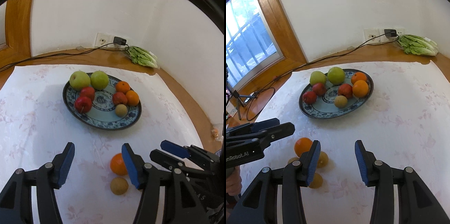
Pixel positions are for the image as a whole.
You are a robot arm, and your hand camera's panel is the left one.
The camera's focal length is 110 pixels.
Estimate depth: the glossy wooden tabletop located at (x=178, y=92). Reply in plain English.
I'd estimate 48.3 cm.
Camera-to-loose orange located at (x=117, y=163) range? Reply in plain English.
13.0 cm or so.
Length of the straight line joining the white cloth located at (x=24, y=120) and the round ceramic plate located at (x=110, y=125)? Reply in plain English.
~16.3 cm
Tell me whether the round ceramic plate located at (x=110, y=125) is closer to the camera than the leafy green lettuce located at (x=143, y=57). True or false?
true
